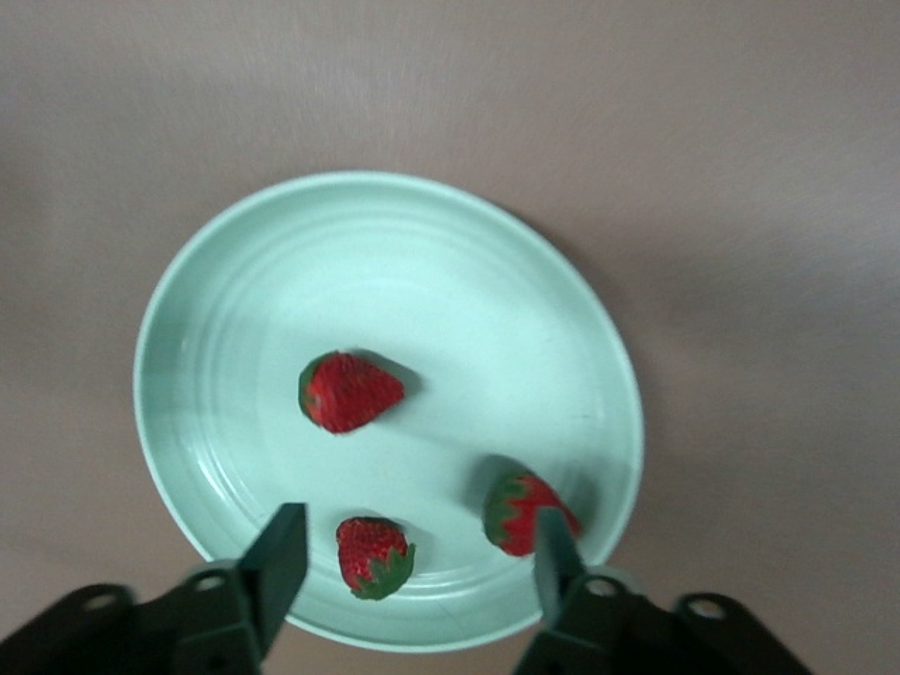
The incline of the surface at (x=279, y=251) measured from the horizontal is 21°.
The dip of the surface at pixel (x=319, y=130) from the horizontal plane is 0°.
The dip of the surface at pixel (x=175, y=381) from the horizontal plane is 32°.
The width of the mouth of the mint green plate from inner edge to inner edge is 188 mm.
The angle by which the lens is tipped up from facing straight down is 18°.
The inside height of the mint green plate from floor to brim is 18 mm.
